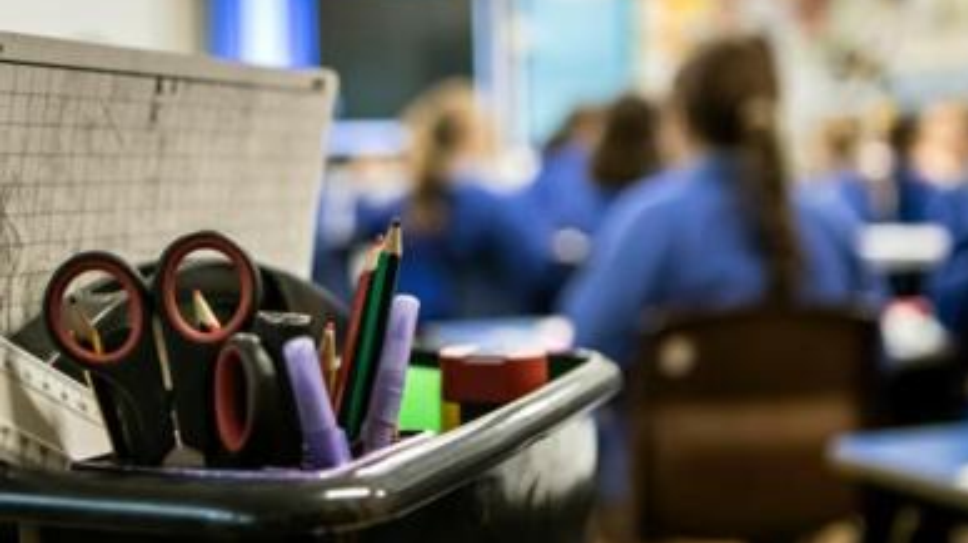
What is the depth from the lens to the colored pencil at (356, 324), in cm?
53.3
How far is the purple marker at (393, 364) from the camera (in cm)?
54.1
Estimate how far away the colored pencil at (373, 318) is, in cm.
52.9
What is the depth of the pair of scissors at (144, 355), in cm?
49.2
